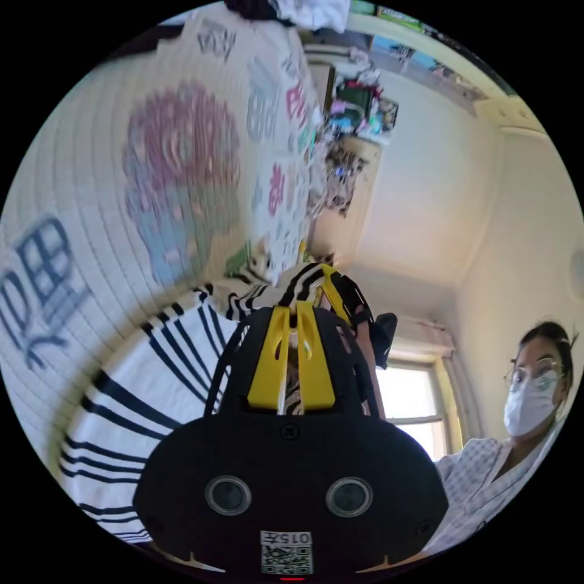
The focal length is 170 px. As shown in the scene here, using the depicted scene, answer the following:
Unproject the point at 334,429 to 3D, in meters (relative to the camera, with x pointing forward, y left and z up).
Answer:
(0.046, -0.013, -0.043)

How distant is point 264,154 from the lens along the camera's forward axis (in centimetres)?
24.3

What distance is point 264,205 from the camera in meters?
0.322

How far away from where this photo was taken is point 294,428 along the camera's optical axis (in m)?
0.047

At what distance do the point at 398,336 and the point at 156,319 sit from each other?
2283mm

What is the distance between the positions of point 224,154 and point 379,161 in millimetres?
1934

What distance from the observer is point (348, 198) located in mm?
1387

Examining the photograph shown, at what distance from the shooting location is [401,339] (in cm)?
182.6

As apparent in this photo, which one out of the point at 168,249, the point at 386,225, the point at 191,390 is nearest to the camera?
the point at 168,249

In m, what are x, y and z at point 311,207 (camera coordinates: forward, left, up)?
(1.129, -0.120, 0.657)

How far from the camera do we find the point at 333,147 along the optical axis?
1.043 meters

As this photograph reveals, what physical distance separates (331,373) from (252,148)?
30.8 centimetres

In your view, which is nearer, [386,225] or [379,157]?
[379,157]

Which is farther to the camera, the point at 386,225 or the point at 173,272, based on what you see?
the point at 386,225

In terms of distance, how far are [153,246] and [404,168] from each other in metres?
2.196

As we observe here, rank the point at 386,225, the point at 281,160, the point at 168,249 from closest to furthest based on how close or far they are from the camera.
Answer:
the point at 168,249
the point at 281,160
the point at 386,225

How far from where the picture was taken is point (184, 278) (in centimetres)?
15.0

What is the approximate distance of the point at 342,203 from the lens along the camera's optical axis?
1.429 metres

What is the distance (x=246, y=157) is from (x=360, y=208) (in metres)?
1.751

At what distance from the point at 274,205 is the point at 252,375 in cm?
41.6

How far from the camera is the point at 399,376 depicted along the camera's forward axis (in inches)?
70.39

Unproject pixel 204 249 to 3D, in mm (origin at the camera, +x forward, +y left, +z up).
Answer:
(173, 102, 56)

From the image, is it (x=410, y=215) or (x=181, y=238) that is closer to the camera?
(x=181, y=238)
